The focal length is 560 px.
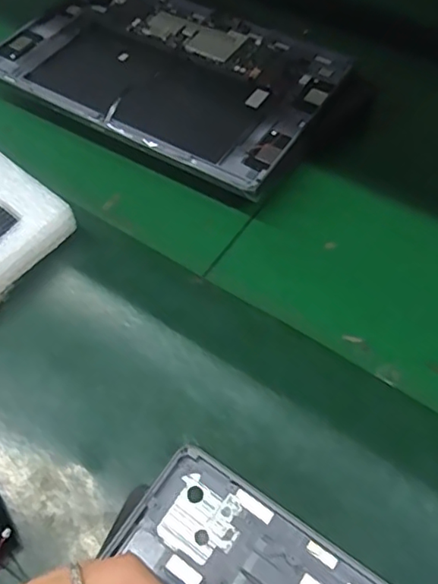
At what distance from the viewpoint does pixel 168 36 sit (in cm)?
45.1

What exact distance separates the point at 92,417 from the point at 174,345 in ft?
0.19

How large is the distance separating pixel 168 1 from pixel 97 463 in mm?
393

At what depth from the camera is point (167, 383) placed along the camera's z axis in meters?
0.30

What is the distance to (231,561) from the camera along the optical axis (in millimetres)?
243

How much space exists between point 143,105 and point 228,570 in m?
0.30

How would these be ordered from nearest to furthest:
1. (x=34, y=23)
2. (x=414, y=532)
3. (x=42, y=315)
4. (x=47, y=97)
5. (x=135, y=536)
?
(x=135, y=536)
(x=414, y=532)
(x=42, y=315)
(x=47, y=97)
(x=34, y=23)

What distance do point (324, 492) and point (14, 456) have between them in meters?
0.16

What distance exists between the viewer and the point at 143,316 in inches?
12.81

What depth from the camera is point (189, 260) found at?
35.1cm

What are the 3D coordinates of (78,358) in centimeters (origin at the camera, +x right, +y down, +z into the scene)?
(-7.9, 3.7, 31.2)

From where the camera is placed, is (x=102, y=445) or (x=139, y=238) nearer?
(x=102, y=445)

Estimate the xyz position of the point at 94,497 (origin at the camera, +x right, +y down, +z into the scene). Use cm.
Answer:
(-6.1, 10.0, 27.7)

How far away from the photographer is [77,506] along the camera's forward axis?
0.28 meters

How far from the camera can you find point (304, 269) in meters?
0.35

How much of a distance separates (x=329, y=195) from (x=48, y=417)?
23.2cm

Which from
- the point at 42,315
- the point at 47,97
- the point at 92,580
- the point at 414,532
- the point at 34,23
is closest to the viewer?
the point at 92,580

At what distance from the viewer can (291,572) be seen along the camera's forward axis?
24.2cm

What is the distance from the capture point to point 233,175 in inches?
14.38

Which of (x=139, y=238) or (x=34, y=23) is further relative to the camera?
(x=34, y=23)

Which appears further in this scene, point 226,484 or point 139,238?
point 139,238

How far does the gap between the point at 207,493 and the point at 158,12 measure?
0.40 metres

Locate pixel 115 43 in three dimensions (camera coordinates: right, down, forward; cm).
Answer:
(-8.3, -20.1, 44.2)
